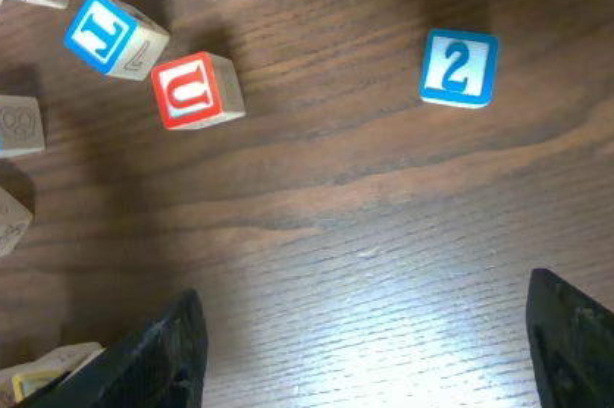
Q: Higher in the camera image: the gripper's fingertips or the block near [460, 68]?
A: The block near [460, 68].
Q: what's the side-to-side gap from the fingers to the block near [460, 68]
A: 4.5 cm to the right.
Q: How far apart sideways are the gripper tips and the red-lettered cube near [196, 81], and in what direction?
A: 7.3 cm to the left.
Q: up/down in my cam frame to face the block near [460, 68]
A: Up.
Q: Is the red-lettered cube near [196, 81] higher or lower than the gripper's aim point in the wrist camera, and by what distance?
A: 0.7 cm up.
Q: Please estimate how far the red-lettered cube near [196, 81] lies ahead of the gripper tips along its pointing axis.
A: 14.0 cm.
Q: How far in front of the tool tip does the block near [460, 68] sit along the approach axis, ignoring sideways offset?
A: 12.6 cm.
